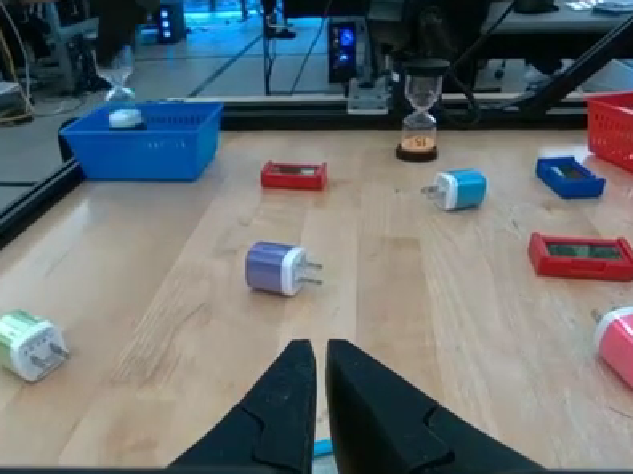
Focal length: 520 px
If this photo were rotated 180 degrees, which side of the green plug seen at 26,341 would the purple plug seen at 278,269 be on: right or left? -> left
Which of the green plug seen at 26,341 or the purple plug seen at 278,269 would come nearer the other if slid rightward in the camera's view? -> the green plug
